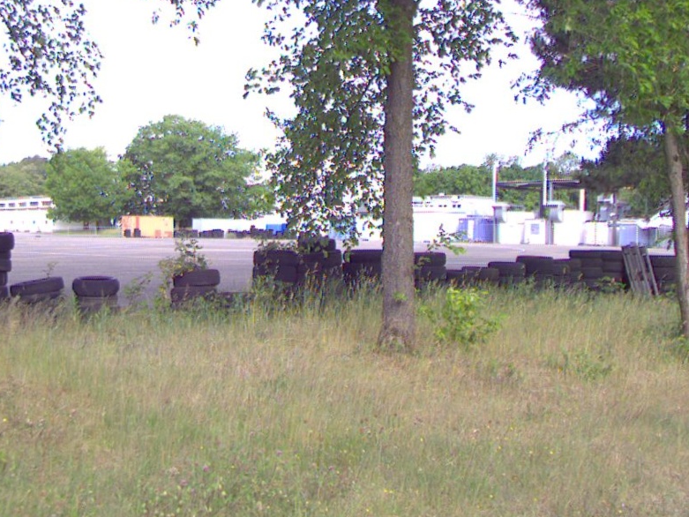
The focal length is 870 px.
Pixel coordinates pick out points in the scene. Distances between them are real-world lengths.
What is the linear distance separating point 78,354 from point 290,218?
462 centimetres

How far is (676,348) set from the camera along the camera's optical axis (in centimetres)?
957

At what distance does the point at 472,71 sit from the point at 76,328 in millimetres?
5163

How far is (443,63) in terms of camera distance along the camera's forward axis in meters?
9.69

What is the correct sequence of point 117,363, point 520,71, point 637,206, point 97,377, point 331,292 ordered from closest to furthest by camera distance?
point 97,377 → point 117,363 → point 520,71 → point 331,292 → point 637,206

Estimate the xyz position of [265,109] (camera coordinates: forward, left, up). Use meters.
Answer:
(12.53, 1.17, 2.07)

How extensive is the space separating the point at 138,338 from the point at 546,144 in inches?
215

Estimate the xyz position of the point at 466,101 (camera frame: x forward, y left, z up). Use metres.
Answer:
(9.91, -1.30, 1.67)

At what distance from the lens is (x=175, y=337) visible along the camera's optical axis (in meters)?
8.91

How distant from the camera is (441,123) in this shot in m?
9.94

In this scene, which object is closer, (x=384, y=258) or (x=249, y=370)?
(x=249, y=370)

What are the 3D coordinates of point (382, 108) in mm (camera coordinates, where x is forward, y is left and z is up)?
(8220, -330, 1346)

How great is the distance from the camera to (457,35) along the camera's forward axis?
8.90 meters

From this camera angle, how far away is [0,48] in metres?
8.73

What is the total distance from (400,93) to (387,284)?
1.70 metres

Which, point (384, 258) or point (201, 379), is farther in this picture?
point (384, 258)

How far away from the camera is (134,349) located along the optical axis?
7.57 meters

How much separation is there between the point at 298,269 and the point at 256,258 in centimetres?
80

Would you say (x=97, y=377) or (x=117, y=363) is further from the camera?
(x=117, y=363)

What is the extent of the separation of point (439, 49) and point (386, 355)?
3.01 metres

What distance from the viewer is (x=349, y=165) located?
32.0ft

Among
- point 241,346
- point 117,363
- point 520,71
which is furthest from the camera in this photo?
point 520,71

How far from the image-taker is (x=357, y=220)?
11.6 metres
